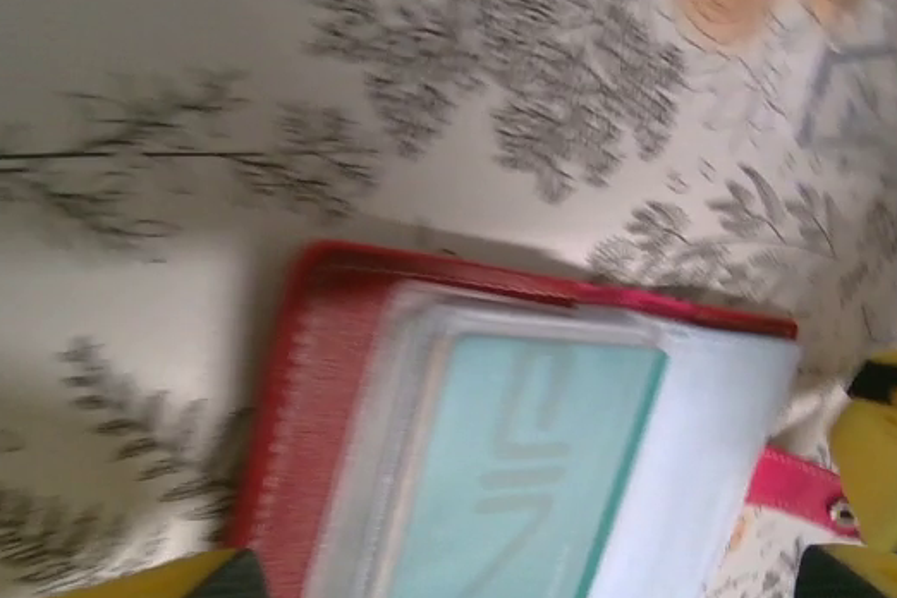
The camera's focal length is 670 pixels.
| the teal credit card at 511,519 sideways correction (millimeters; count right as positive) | -3 |
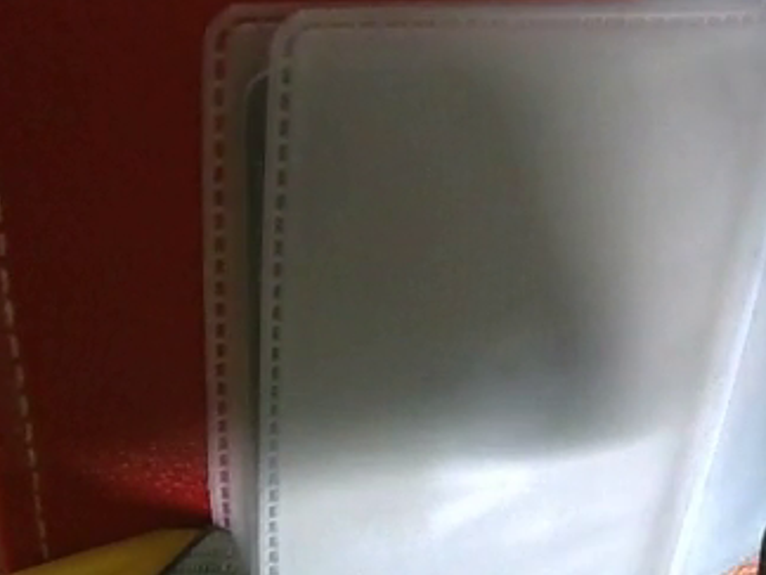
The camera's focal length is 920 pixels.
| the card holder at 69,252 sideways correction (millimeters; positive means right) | -34 |
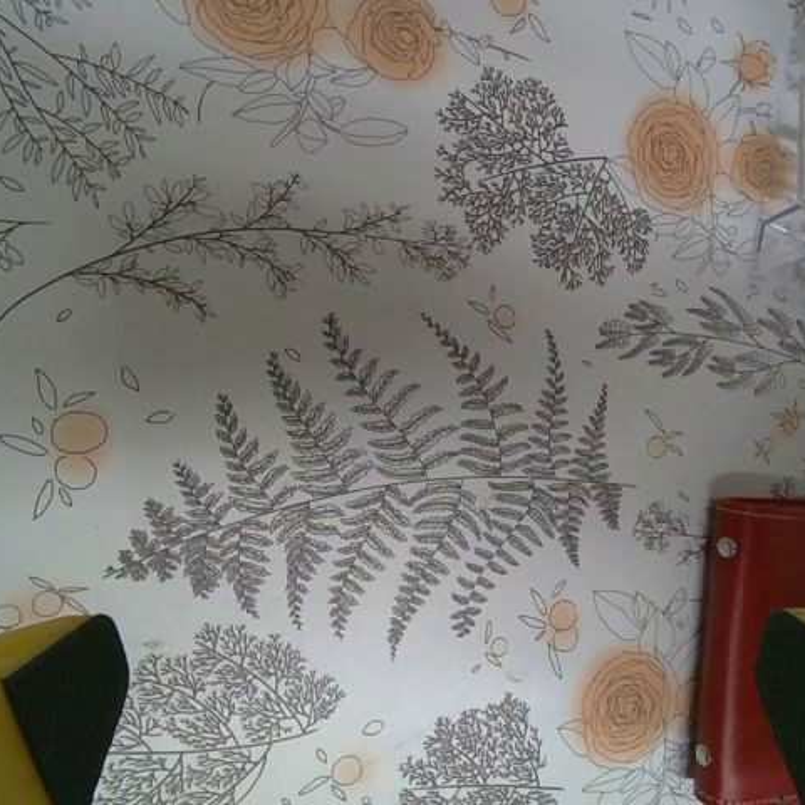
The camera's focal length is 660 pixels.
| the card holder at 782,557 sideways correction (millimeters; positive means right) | +121 |
